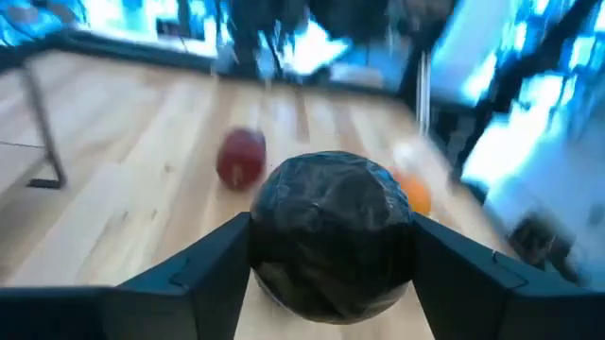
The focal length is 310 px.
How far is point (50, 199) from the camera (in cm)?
31.0
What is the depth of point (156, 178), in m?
0.367
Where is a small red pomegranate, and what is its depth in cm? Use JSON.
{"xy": [242, 151], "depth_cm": 35.5}
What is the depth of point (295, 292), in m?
0.090
